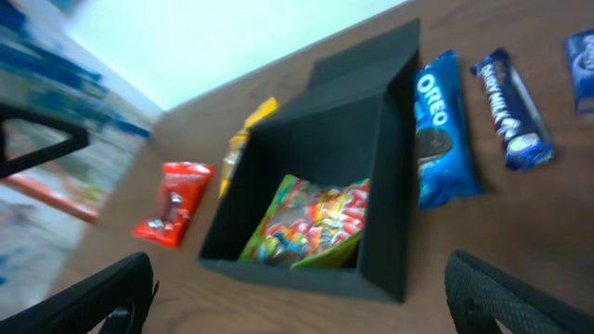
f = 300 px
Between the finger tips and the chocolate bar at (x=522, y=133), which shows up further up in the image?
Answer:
the chocolate bar at (x=522, y=133)
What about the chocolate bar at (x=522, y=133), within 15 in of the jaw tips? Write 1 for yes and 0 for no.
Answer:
1
